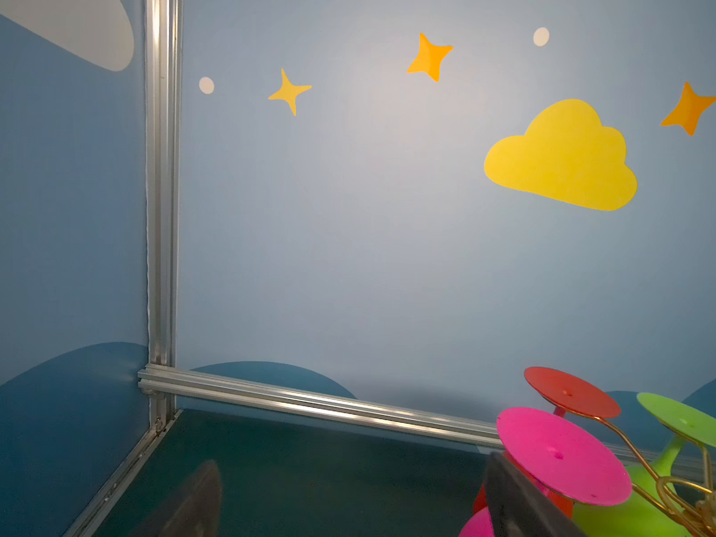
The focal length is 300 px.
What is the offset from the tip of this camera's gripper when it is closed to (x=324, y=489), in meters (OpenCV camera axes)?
(-0.049, 0.261, 0.352)

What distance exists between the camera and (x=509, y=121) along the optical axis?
0.470 metres

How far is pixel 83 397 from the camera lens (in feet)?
1.231

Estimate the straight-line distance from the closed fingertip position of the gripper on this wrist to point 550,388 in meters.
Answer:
0.258

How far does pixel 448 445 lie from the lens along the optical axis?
59.1 cm

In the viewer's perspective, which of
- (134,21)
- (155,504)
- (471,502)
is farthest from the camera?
(471,502)

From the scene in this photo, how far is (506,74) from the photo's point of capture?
0.456 metres

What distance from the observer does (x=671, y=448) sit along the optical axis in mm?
267

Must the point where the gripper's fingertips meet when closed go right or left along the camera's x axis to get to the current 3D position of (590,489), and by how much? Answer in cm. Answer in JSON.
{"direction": "right", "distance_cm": 13.2}

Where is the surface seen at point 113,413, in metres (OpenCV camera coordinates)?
(-0.369, 0.203, 0.427)

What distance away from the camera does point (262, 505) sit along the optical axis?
0.396 m

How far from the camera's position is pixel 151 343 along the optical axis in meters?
0.501

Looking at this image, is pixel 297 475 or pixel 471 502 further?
pixel 471 502

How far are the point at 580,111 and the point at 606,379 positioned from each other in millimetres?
458

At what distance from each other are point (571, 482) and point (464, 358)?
0.406 m

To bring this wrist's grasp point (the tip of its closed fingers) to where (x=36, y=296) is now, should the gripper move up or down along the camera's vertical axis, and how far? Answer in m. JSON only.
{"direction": "up", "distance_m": 0.033}

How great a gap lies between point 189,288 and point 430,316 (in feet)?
1.373

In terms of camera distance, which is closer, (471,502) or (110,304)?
(110,304)

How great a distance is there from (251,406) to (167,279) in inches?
9.52

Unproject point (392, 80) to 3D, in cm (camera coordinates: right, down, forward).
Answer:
(4.8, -24.3, 45.0)

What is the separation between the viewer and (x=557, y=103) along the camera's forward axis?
469 mm

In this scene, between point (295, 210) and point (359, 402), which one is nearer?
point (295, 210)

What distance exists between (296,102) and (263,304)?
0.972 ft

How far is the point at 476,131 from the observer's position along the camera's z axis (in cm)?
47.1

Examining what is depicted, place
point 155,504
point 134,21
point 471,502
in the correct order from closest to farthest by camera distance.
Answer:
point 155,504 < point 134,21 < point 471,502

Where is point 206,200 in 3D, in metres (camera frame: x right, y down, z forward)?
(-0.236, -0.095, 0.471)

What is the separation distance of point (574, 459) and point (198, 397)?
517mm
